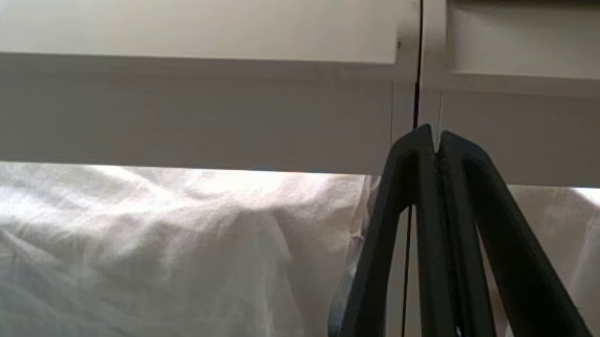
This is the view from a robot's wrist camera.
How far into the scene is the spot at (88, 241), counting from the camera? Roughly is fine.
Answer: 78 cm
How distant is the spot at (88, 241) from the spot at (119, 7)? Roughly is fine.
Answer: 36 cm
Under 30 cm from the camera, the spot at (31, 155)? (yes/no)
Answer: no
